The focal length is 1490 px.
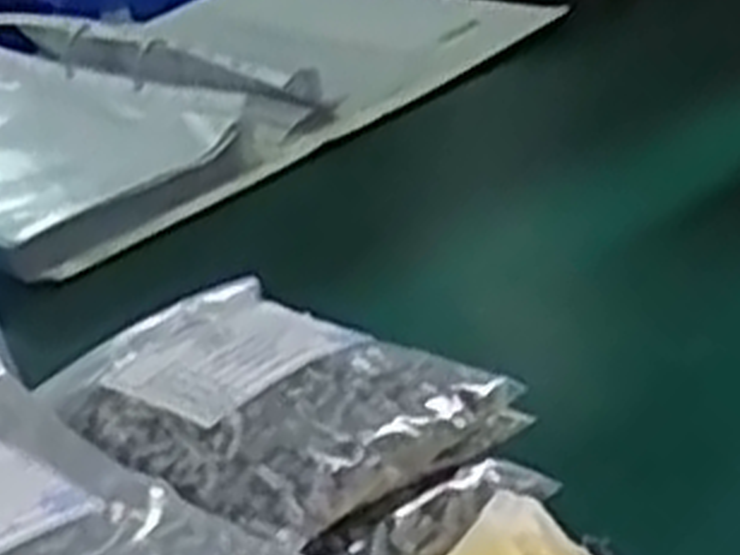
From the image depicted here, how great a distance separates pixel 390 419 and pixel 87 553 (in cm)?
14.7

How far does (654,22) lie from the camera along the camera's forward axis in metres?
1.501

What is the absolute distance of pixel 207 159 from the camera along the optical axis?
1.054 m

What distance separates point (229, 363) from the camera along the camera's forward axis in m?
0.618

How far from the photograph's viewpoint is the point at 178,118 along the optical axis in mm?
1108

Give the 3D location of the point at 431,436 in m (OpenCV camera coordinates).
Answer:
(0.024, 0.064, 0.597)

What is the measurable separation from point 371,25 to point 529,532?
928mm

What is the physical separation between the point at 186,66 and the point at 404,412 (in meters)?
0.659

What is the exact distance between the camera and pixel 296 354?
624mm

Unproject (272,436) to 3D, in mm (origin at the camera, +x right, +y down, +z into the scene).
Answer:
(-38, 62, 576)

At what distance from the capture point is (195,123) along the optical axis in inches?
42.77

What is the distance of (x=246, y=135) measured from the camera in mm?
1128

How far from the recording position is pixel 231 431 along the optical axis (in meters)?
0.581

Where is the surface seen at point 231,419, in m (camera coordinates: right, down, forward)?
(-0.055, 0.056, 0.585)

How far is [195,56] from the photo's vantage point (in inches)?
46.67

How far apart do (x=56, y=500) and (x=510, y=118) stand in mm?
983
